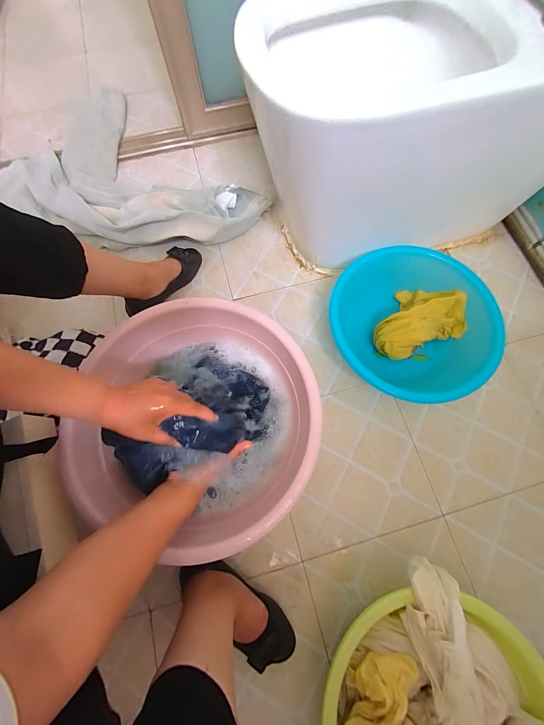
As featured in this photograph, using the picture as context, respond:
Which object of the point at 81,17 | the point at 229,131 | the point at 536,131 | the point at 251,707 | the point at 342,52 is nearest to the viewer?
the point at 536,131

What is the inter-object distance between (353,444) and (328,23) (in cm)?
82.2

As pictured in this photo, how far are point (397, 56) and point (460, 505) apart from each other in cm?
94.6

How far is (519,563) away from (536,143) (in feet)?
2.49

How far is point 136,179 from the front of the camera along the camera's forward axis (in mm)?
831

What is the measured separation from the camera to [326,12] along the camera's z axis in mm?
481

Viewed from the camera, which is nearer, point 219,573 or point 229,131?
point 219,573

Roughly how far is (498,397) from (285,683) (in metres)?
0.73

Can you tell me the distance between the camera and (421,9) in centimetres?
49.3

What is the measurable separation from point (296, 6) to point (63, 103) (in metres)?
0.89

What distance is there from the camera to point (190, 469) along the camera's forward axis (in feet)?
1.36

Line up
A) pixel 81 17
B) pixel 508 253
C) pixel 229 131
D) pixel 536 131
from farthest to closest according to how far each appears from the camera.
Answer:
pixel 81 17 > pixel 229 131 > pixel 508 253 > pixel 536 131

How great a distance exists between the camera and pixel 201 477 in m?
0.41

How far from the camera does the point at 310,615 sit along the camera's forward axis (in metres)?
0.52

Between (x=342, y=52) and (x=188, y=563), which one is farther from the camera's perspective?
(x=342, y=52)

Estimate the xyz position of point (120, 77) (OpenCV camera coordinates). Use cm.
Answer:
(-53.4, -100.6, 96.9)

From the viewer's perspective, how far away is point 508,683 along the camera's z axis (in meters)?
0.39

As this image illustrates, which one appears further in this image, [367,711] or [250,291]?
[250,291]

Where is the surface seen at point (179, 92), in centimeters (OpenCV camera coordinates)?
(-26.3, -77.4, 78.6)

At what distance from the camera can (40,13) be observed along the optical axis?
105.7 centimetres

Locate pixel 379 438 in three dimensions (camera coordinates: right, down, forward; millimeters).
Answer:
(239, 169, 612)

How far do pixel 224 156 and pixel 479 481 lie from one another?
1116mm

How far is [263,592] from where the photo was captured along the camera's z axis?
519 mm
